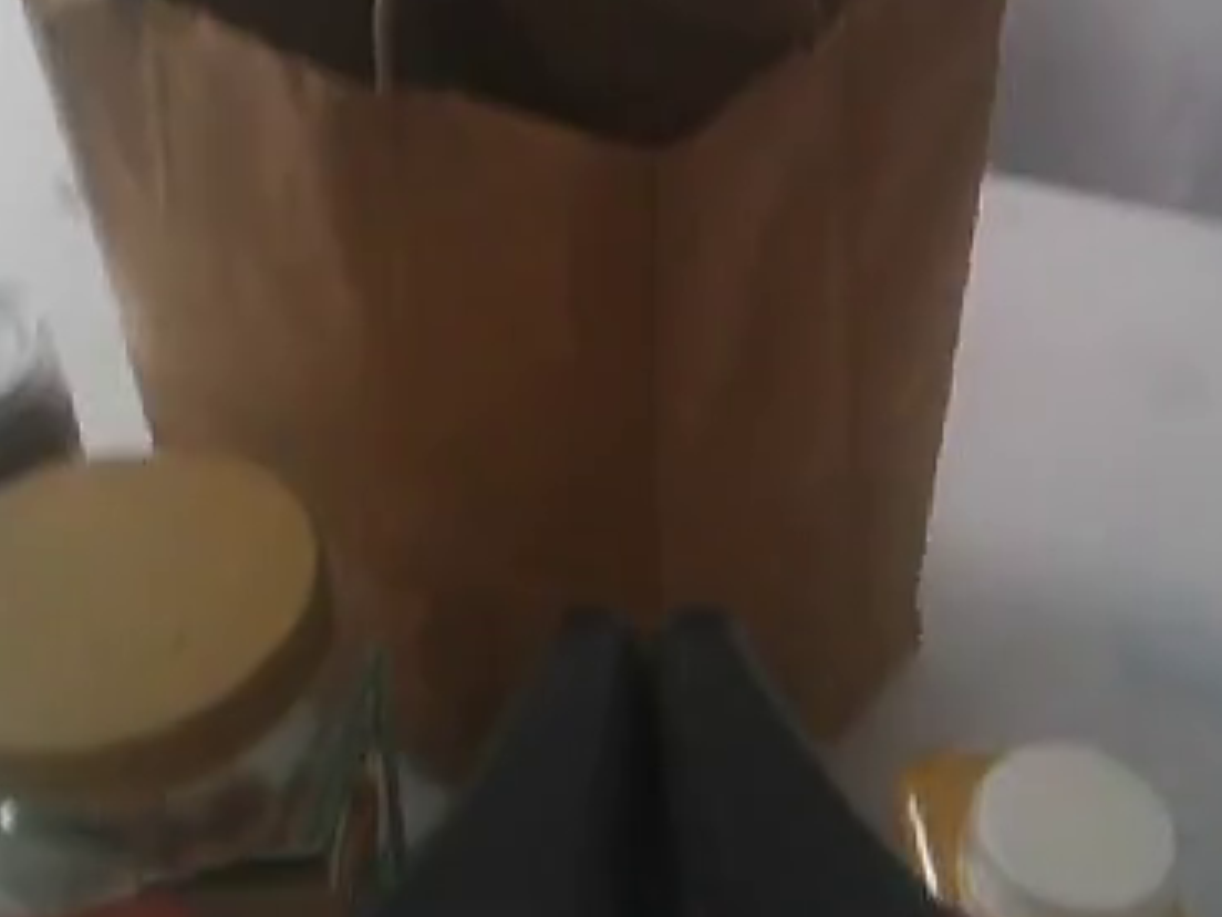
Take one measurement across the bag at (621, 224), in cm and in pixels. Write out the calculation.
Actual size ≈ 23.1 cm
Edges: (76, 146), (963, 273)
Size in pixels = sqrt((963 - 76)^2 + (273 - 146)^2) = 896 px
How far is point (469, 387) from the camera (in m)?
0.37
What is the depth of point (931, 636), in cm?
56.5
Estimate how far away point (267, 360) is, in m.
0.41
